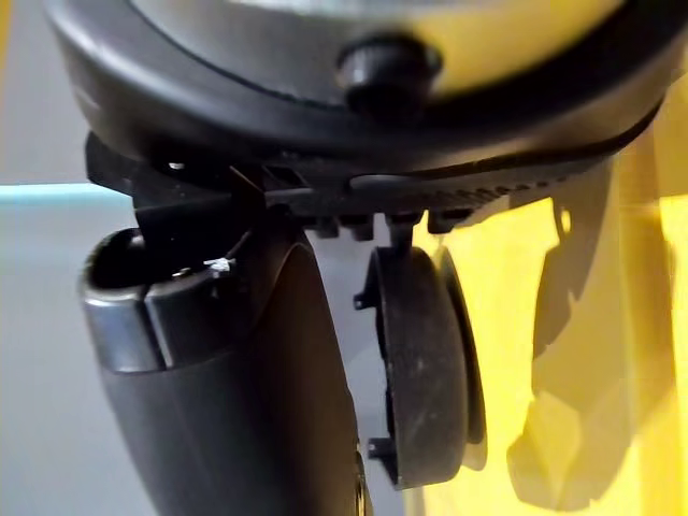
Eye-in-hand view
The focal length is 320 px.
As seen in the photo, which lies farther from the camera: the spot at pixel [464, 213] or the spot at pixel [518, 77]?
the spot at pixel [464, 213]

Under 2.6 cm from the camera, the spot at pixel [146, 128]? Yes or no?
no

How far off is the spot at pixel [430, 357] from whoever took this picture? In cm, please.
Looks like 17.6 cm.

